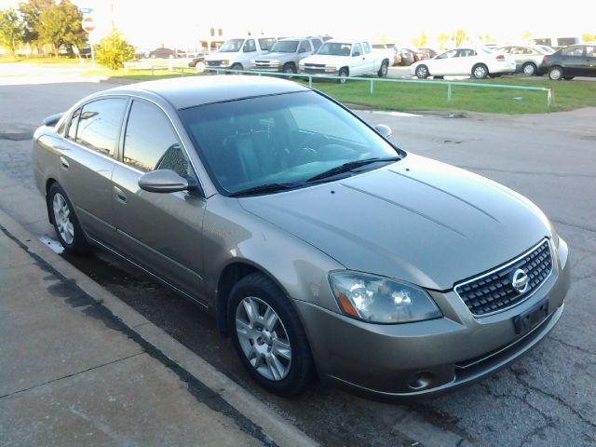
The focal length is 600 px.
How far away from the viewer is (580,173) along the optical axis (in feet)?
27.9

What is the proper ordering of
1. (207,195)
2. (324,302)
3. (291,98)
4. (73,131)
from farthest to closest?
(73,131), (291,98), (207,195), (324,302)

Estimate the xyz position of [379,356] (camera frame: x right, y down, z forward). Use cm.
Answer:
(38, 62, 281)

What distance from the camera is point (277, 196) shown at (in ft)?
11.8

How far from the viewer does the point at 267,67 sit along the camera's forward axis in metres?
26.3

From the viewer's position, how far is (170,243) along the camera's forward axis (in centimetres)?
400

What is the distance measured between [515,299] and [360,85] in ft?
72.7

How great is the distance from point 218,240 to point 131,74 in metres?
30.3

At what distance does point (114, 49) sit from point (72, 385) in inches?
1324

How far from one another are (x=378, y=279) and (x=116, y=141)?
8.74 ft

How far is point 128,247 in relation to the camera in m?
4.57

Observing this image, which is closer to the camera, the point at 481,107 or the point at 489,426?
the point at 489,426

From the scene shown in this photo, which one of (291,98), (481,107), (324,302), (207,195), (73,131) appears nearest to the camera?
(324,302)

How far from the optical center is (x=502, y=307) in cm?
298

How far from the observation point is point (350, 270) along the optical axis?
9.56 feet

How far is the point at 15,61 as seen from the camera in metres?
54.7

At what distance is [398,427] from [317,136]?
218 centimetres

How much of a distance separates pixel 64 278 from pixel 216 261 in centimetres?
208

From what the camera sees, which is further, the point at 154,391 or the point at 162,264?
the point at 162,264

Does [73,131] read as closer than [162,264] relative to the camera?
No

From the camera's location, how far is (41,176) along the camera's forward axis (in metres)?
5.98

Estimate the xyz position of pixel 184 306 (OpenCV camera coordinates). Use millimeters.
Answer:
(-869, 640, 4605)

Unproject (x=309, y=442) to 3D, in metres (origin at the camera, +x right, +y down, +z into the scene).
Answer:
(0.06, 1.08, 2.96)
